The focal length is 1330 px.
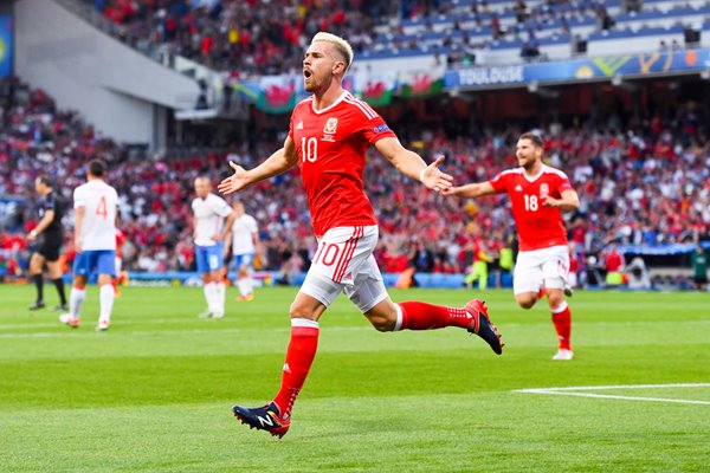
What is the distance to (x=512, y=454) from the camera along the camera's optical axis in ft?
24.0

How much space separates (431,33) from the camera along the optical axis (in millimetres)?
54281

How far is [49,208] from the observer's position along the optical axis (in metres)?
23.6

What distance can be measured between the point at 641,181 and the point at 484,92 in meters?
11.0

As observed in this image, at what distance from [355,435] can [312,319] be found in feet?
2.64

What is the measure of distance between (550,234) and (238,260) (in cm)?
1691

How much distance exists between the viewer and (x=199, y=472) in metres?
6.73

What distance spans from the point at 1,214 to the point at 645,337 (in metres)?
41.9

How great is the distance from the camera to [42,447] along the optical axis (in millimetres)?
7707

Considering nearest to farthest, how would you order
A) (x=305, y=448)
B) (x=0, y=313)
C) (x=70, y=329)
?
(x=305, y=448)
(x=70, y=329)
(x=0, y=313)

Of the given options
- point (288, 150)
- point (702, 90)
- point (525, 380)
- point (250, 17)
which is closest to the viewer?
point (288, 150)

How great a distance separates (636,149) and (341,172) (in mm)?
39414

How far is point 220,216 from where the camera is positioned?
916 inches

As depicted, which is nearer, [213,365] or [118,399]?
[118,399]

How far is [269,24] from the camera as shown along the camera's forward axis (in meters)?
60.5

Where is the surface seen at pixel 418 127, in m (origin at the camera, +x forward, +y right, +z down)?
(56.28, 2.68, -4.64)

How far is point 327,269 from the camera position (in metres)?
8.55

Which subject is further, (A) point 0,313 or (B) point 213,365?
(A) point 0,313

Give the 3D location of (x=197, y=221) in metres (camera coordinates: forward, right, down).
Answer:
(23.47, -2.79, -0.26)

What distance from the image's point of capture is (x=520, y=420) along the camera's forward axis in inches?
350

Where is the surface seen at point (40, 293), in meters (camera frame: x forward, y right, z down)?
(26.59, -6.29, 1.15)

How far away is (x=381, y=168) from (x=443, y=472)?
46.5m
